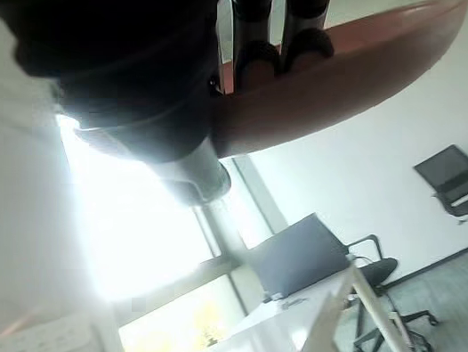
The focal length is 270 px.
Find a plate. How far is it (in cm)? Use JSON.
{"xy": [365, 61], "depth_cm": 7.3}
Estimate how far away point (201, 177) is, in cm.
8.8
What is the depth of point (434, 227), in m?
1.799
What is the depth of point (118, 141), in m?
0.069
